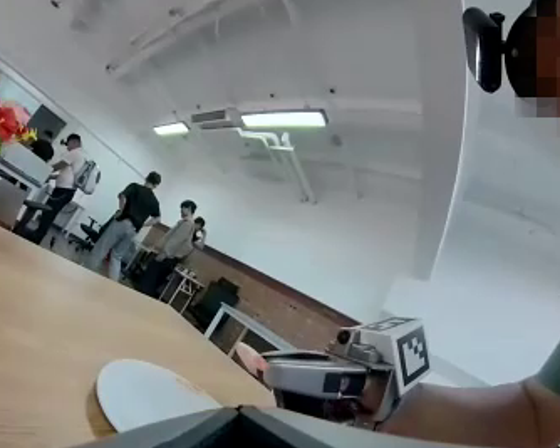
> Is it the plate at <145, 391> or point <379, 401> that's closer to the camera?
the plate at <145, 391>
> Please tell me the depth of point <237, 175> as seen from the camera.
517 cm
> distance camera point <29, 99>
401 cm
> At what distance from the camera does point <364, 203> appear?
369 cm
